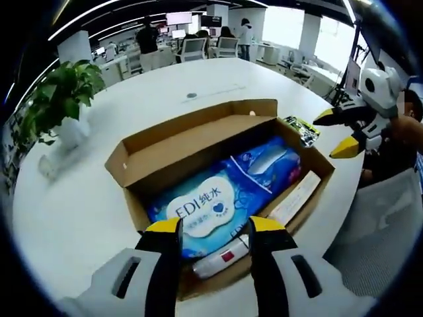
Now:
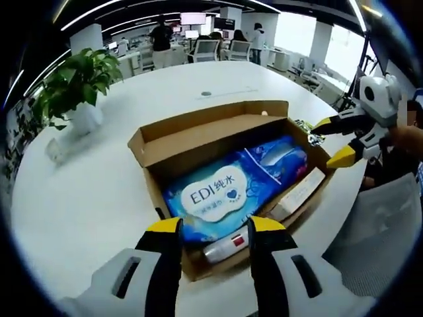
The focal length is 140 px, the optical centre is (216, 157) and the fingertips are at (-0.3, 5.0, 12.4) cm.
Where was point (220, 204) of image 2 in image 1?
[206, 219]
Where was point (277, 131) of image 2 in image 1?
[266, 132]
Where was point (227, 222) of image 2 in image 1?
[215, 237]
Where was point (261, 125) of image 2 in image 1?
[249, 129]
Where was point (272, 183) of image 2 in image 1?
[262, 193]
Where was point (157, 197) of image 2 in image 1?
[139, 217]
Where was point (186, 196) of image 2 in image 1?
[171, 211]
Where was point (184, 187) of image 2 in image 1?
[168, 202]
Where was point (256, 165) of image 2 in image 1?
[243, 174]
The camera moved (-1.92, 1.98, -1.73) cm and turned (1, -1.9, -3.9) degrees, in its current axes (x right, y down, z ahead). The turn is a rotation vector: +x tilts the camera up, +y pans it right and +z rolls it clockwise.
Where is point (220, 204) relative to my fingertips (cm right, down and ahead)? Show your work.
Match in image 1: (206, 219)
Lens distortion: too large to triangulate
Depth ≈ 20.1 cm
Right of the camera ≈ 0.5 cm
Down from the camera ≈ 7.0 cm
Offset = (right, down, depth) − fingertips = (0.5, 7.0, 20.1) − (-0.3, 5.0, 12.4) = (0.8, 2.0, 7.7) cm
Would the fingertips close on that exact spot? no
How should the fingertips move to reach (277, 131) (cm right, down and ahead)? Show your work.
Match in image 1: (266, 132)
Lens distortion: small
Without the rotation = (266, 132) rotated by (-1, 1.9, 3.9) degrees = (273, 138)
Disparity in y = 138 − 131 = 7 px, too small to triangulate
Depth ≈ 27.4 cm
Right of the camera ≈ 12.8 cm
Down from the camera ≈ -5.6 cm
Offset = (right, down, depth) − fingertips = (12.8, -5.6, 27.4) − (-0.3, 5.0, 12.4) = (13.1, -10.6, 15.0) cm
Would the fingertips close on that exact spot? no
